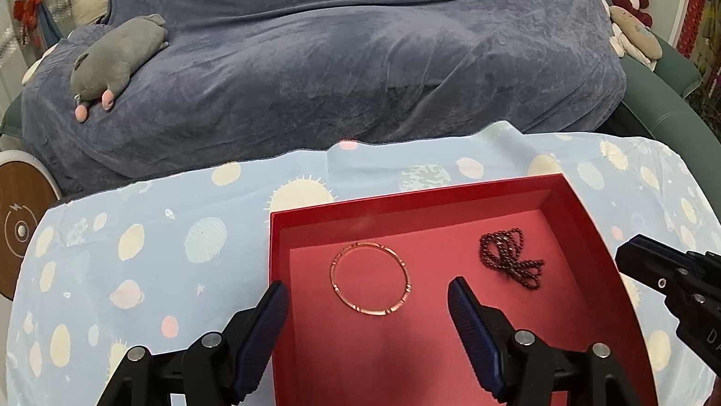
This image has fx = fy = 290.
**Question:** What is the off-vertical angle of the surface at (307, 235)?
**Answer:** 3 deg

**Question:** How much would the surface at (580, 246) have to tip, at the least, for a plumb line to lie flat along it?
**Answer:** 1 deg

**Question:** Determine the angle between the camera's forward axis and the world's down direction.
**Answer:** 38 deg

